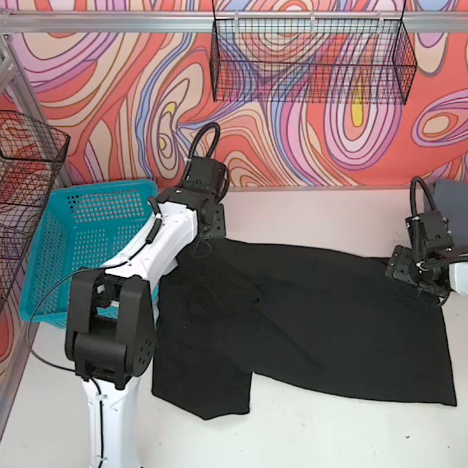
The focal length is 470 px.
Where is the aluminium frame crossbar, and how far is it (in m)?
(6, 23), 0.911 m
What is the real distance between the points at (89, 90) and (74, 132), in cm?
12.6
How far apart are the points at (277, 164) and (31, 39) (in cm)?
62.0
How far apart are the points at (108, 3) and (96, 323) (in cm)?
68.6
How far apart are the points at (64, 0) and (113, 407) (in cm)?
77.9
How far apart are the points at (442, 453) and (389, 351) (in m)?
0.196
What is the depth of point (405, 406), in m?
0.874
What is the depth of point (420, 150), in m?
1.207
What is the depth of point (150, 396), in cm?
88.7
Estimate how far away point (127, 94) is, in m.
1.074
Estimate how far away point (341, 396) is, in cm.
89.2
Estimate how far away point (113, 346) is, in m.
0.553
